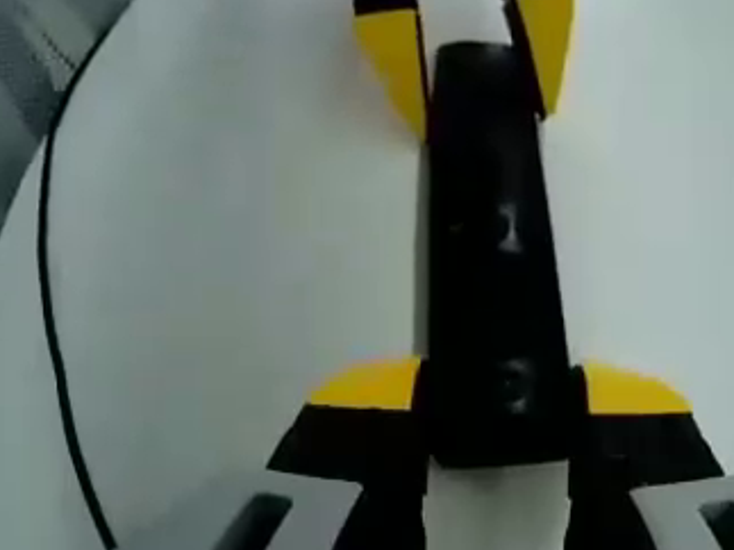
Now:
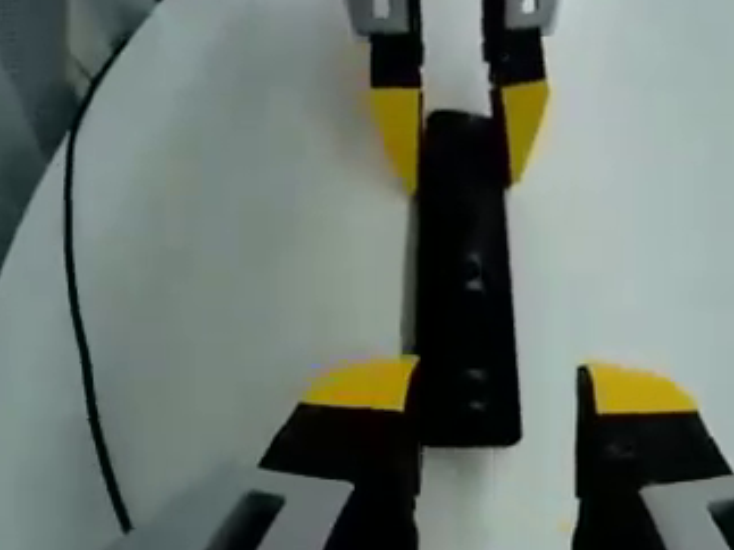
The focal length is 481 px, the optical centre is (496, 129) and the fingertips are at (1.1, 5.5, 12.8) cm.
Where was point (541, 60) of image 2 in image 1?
out of view
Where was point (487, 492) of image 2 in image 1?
[511, 488]
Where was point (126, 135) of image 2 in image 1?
[110, 121]
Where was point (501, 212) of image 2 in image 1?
[534, 152]
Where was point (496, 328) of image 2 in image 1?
[536, 294]
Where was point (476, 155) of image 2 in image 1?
[500, 94]
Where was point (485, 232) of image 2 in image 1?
[516, 180]
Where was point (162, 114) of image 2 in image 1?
[145, 94]
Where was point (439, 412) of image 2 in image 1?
[453, 404]
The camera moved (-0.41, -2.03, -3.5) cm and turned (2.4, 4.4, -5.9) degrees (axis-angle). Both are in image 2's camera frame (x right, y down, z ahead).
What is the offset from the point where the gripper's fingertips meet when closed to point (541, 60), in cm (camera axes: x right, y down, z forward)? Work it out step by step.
Match in image 1: out of view, so can't triangulate
Depth by eye ≈ 20.5 cm
Right of the camera = (x - centre x) * depth / focal length = (541 - 496) * 20.5 / 481 = 1.9 cm
Down from the camera = (y - centre y) * depth / focal length = (60 - 129) * 20.5 / 481 = -2.9 cm
From the fingertips = (right, down, depth) - fingertips = (1.9, -2.9, 20.5) - (1.1, 5.5, 12.8) = (0.8, -8.4, 7.7) cm
Between the fingers? no
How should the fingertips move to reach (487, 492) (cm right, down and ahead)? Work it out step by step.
Match in image 1: (511, 488)
Lens distortion: too large to triangulate
Depth by eye ≈ 13.5 cm
Right of the camera ≈ -0.3 cm
Down from the camera ≈ 12.8 cm
From the fingertips = (right, down, depth) - fingertips = (-0.3, 12.8, 13.5) - (1.1, 5.5, 12.8) = (-1.4, 7.3, 0.7) cm
Between the fingers? no
